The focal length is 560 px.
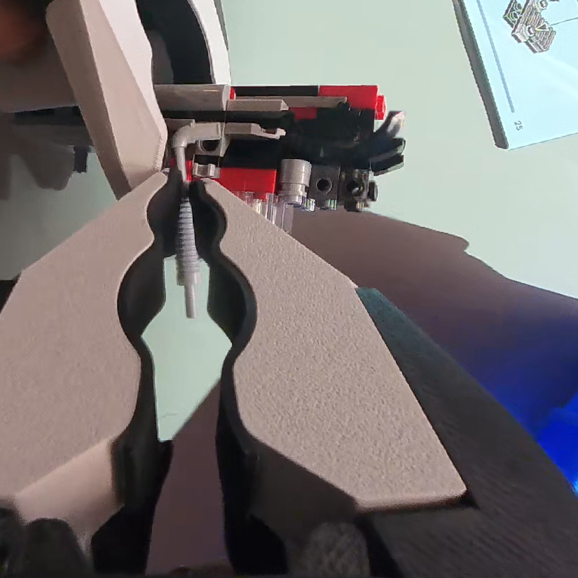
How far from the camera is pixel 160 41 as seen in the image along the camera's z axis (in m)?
0.191

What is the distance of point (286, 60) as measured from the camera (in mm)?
242

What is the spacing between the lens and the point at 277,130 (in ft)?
0.497

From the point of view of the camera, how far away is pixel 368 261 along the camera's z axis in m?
0.246

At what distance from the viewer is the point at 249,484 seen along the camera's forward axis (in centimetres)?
7.8

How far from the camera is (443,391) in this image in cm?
8.5

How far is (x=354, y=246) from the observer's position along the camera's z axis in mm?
245

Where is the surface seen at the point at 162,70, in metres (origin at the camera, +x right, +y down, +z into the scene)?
(-0.047, -0.081, 0.195)

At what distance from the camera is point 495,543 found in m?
0.069

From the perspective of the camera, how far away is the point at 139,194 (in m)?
0.116
